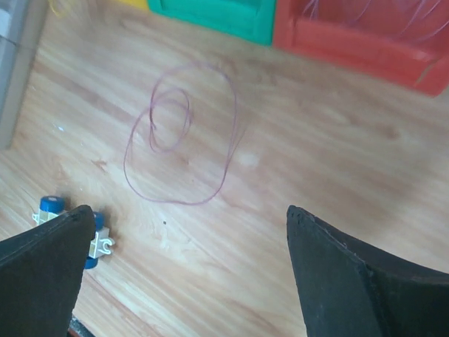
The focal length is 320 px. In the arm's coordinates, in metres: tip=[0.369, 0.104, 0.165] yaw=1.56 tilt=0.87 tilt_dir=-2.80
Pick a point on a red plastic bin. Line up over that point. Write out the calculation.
Red plastic bin: at (410, 25)
Spot straight below the gripper: (259, 181)
Offset right in the picture ≈ 0.114 m
Offset up in the picture ≈ 0.121 m
Picture right, in the arm's axes = (cos(yaw), sin(yaw)) = (cos(1.56), sin(1.56)) = (0.011, 1.000)
Picture up, in the arm's axes = (-sin(yaw), cos(yaw)) = (-1.000, 0.011)
Move = offset right × picture right + offset up × picture up = 0.114 × (0.011, 1.000) + 0.121 × (-1.000, 0.011) = (-0.120, 0.115) m
New position = tip + move = (0.369, 0.104) + (-0.120, 0.115) = (0.249, 0.219) m
Distance to move = √((-0.120)² + 0.115²) = 0.166 m
Lined up before moving (within 0.02 m)? 0.166 ≥ 0.02, so no
